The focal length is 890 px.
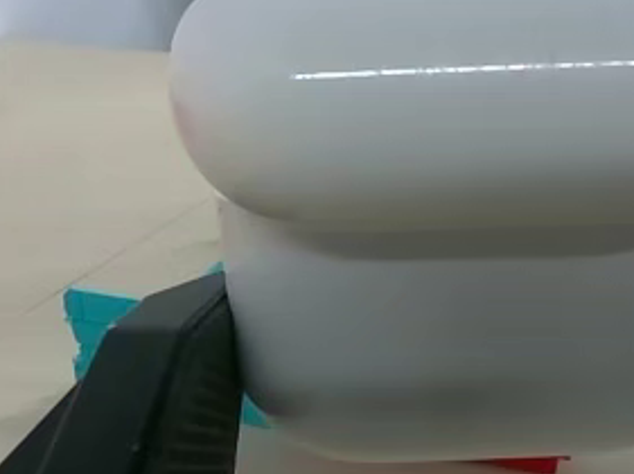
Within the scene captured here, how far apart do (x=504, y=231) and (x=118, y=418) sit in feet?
0.119

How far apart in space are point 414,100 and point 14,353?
0.320m

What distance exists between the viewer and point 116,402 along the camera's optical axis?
72 millimetres

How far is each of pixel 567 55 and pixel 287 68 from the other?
0.076 feet

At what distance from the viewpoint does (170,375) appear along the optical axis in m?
0.075

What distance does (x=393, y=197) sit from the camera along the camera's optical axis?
7.5 cm

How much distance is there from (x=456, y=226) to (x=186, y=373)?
0.026 meters

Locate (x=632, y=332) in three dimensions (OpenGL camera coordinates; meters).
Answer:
(0.029, -0.009, -0.080)

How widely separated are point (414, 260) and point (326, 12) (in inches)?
0.91

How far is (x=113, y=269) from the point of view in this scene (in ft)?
1.433

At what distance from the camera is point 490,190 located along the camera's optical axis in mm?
73

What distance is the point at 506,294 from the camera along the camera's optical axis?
0.080 meters

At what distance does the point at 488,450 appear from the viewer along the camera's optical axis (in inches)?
3.51

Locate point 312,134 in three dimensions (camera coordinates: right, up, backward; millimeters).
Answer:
(0, 9, -74)

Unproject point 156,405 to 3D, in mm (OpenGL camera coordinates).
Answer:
(-12, -13, -71)

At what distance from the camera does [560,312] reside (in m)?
0.080

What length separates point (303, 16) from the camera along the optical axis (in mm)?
76

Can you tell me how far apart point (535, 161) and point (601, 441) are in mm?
33
